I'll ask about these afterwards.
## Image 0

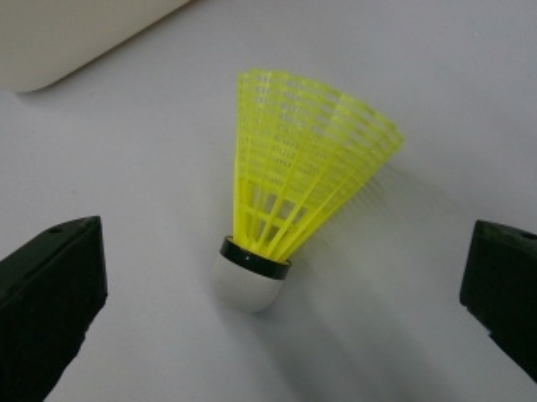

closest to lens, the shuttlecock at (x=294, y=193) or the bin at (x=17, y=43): the shuttlecock
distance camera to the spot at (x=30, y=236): 166mm
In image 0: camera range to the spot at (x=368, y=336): 134mm
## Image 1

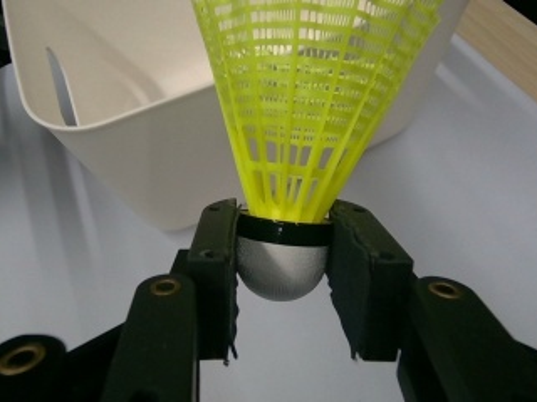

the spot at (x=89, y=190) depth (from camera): 311mm
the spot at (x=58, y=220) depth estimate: 299mm
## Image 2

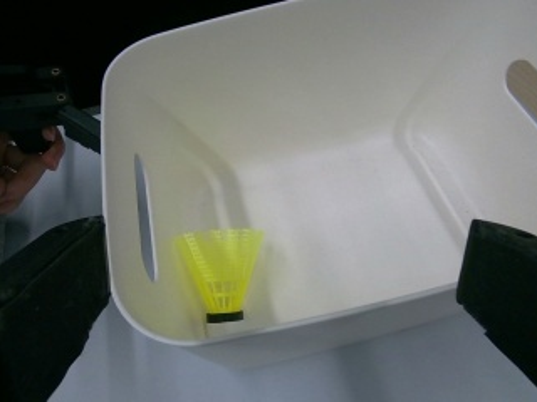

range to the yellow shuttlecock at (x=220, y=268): 241mm
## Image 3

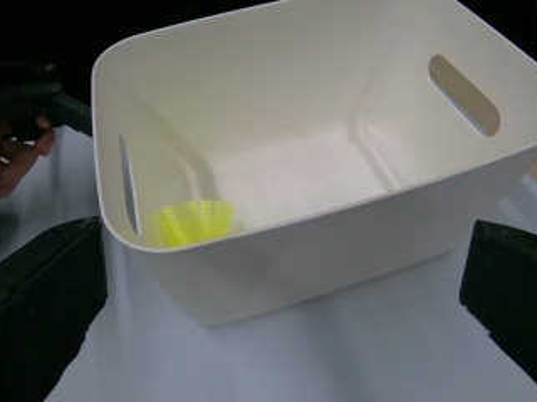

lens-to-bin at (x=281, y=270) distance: 212mm
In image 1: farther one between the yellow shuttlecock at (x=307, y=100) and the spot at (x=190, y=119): the spot at (x=190, y=119)
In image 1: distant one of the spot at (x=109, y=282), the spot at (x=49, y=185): the spot at (x=49, y=185)
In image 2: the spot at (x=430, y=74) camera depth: 301mm
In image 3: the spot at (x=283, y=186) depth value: 354mm
